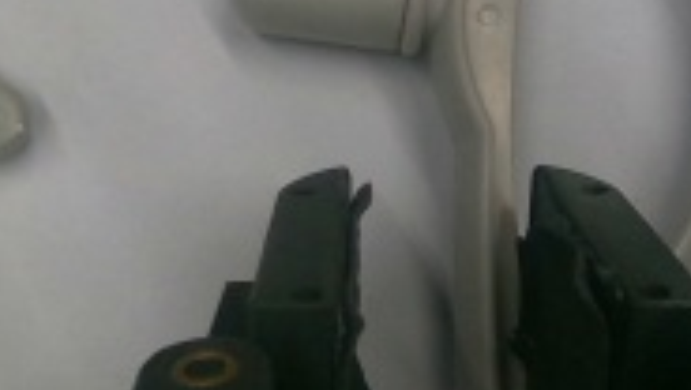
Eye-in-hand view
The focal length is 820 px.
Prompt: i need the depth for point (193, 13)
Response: About 12.7 cm.

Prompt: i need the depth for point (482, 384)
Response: About 11.1 cm.

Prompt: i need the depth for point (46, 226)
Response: About 11.6 cm.

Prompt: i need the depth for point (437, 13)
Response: About 12.2 cm.

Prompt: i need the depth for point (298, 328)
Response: About 7.0 cm.

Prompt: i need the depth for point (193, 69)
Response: About 12.5 cm.

